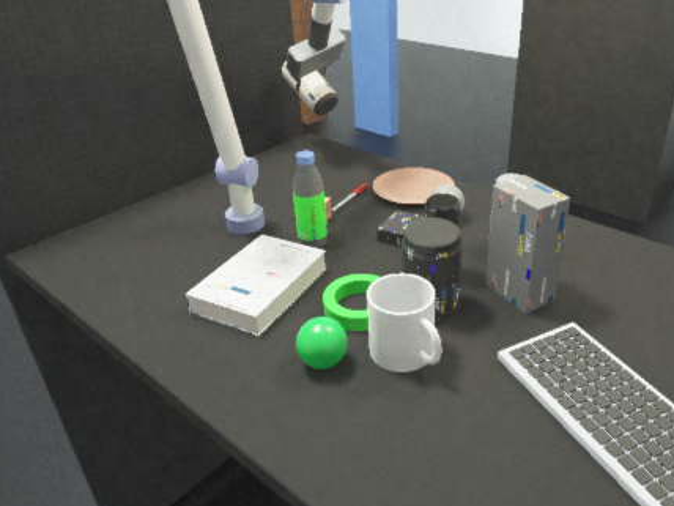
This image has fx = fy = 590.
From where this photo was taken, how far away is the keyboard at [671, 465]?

60.0 cm

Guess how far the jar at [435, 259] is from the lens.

79.3 cm

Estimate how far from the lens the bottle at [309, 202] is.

99.9 cm

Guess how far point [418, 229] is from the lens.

82.5 cm

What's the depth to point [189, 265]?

102.6 cm

